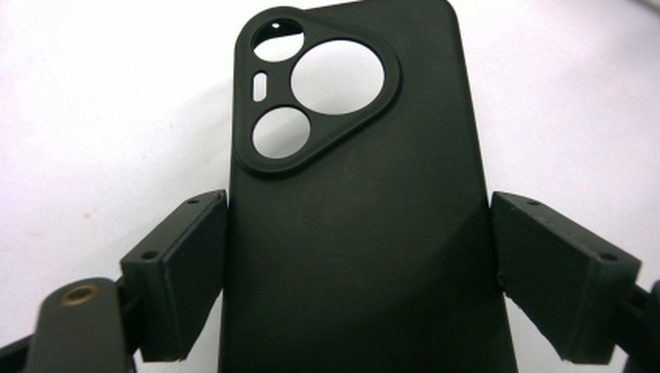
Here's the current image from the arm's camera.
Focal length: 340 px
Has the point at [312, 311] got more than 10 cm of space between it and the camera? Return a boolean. false
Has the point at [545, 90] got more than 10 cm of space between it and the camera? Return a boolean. true
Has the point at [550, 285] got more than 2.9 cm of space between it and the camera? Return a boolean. true
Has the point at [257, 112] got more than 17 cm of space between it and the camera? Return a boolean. false
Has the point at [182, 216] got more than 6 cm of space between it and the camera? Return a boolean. true
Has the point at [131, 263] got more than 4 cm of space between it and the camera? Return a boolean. true
